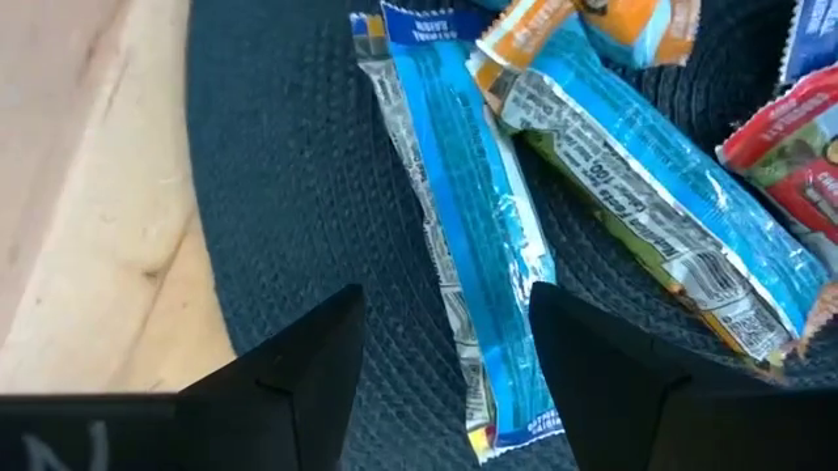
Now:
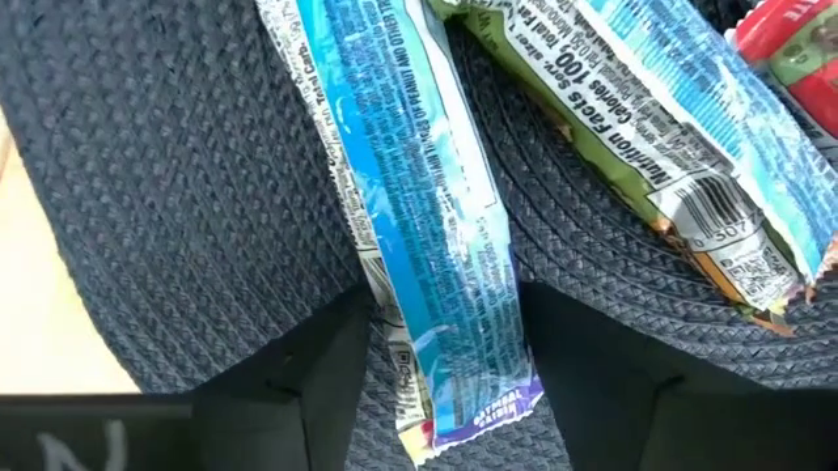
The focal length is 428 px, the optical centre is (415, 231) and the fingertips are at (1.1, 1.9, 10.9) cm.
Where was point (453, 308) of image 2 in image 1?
[514, 331]
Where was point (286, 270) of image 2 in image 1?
[383, 297]
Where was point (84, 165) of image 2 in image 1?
[240, 225]
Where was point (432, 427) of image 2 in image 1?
[494, 429]
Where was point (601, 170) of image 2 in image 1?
[625, 244]
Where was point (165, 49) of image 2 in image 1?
[307, 147]
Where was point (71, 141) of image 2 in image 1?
[234, 209]
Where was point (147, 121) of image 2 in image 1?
[287, 195]
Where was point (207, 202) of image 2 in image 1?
[324, 255]
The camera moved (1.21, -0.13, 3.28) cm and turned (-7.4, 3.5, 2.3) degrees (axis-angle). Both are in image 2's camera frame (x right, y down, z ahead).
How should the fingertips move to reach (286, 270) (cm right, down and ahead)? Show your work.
In image 1: (383, 297)
Lens distortion: small
With the camera's turn undone = (383, 297) rotated by (7.4, -3.5, -2.3) degrees = (359, 243)
Shift in x = 359 - 286 = 73 px
Pixels from centre = 359 - 415 = -56 px
Depth = (focal length * move right - pixels from centre * move ahead) / shift = (428 * 1.21 - (-56) * 3.28) / 73 = (517.88 - (-183.68)) / 73 = 701.56 / 73 = 9.6 cm
Right of the camera = (x - centre x) * depth / focal length = (286 - 415) * 9.6 / 428 = -2.9 cm
Down from the camera = (y - centre y) * depth / focal length = (270 - 231) * 9.6 / 428 = 0.9 cm
From the fingertips = (right, down, depth) - fingertips = (-2.9, 0.9, 9.6) - (1.1, 1.9, 10.9) = (-4.0, -1.0, -1.3) cm
Between the fingers? maybe
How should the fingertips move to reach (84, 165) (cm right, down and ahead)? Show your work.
In image 1: (240, 225)
Lens distortion: small
With the camera's turn undone = (240, 225) rotated by (7.4, -3.5, -2.3) degrees = (206, 176)
Shift in x = 206 - 84 = 122 px
Pixels from centre = 206 - 415 = -209 px
Depth = (focal length * move right - pixels from centre * move ahead) / shift = (428 * 1.21 - (-209) * 3.28) / 122 = (517.88 - (-685.52)) / 122 = 1203.4 / 122 = 9.9 cm
Right of the camera = (x - centre x) * depth / focal length = (84 - 415) * 9.9 / 428 = -7.7 cm
Down from the camera = (y - centre y) * depth / focal length = (165 - 231) * 9.9 / 428 = -1.5 cm
From the fingertips = (right, down, depth) - fingertips = (-7.7, -1.5, 9.9) - (1.1, 1.9, 10.9) = (-8.8, -3.4, -1.0) cm
Between the fingers? no
